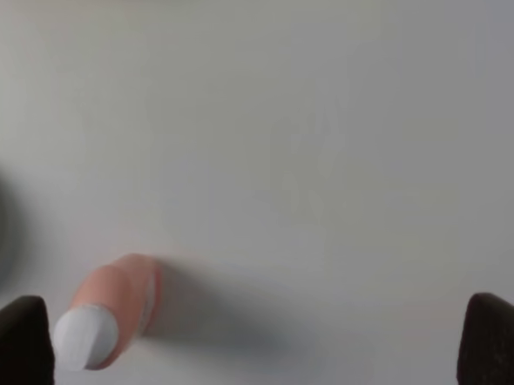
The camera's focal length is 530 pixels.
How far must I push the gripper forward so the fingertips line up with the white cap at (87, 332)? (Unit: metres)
0.108 m

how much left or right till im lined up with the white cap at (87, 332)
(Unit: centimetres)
7.0 cm to the left

